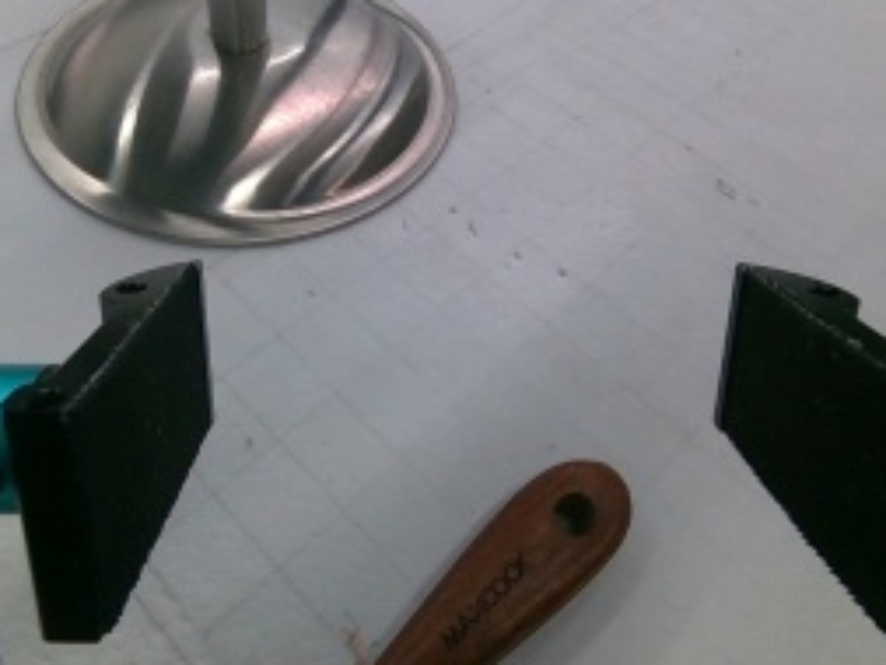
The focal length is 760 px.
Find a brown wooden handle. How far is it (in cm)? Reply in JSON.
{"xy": [499, 579], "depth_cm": 15.9}
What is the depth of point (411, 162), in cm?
24.7
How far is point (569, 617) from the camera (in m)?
0.168
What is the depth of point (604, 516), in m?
0.170
